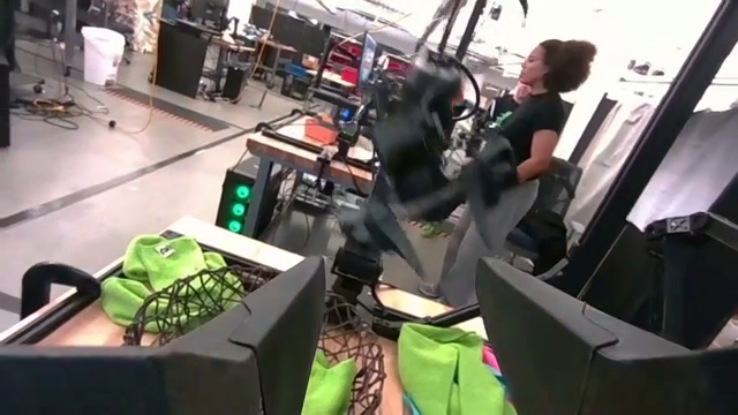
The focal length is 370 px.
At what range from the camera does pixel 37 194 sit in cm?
232.1

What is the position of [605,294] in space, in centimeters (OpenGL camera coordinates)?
(175.9, -63.0, -277.6)

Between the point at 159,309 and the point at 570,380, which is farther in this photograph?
the point at 159,309

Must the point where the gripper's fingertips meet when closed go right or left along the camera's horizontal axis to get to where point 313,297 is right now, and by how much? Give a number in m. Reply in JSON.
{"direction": "left", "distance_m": 0.024}

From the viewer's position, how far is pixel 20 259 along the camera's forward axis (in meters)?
1.811

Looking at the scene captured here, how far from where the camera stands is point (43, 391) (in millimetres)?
35

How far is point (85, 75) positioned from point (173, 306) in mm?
5521

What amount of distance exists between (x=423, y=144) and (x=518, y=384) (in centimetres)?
31.8

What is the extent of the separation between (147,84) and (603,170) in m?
5.609

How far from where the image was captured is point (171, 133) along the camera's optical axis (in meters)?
4.059

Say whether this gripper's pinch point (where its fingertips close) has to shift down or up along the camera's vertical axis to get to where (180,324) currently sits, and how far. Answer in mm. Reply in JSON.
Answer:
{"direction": "down", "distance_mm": 146}

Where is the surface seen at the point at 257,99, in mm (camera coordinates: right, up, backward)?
(-1787, 1744, -5854)

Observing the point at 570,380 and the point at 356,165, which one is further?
the point at 356,165

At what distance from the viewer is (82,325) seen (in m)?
0.525

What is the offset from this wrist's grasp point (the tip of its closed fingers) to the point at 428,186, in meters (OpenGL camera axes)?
(0.048, 0.044, -0.275)

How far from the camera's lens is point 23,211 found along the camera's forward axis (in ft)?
7.011

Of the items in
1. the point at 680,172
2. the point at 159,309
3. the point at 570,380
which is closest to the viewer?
the point at 570,380

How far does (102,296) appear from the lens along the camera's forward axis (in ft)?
1.856

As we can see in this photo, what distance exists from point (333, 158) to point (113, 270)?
1.309m

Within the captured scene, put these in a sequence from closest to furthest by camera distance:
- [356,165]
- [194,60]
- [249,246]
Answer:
[249,246] → [356,165] → [194,60]

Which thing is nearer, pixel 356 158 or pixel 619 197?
pixel 619 197

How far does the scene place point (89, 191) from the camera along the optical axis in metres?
2.535

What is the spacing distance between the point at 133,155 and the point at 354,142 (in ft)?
7.852

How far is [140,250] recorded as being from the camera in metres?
0.649

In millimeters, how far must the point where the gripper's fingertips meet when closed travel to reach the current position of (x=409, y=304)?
732

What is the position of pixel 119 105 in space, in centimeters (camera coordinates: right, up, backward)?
(-294.0, 122.7, -431.2)

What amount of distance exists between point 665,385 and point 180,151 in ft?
13.639
